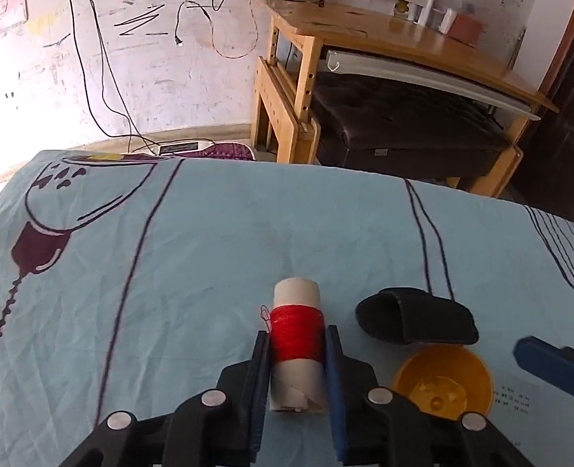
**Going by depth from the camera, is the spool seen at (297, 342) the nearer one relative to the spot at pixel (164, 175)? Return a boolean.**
True

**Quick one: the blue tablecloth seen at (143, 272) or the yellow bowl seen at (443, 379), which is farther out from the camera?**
The blue tablecloth lies farther out.

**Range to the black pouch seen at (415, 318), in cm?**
The camera is 11.6 centimetres from the black pouch seen at (415, 318).

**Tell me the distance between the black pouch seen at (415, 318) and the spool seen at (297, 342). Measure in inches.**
~2.0 inches

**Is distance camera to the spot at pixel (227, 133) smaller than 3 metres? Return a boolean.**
True

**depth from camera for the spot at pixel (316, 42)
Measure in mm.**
644 millimetres.

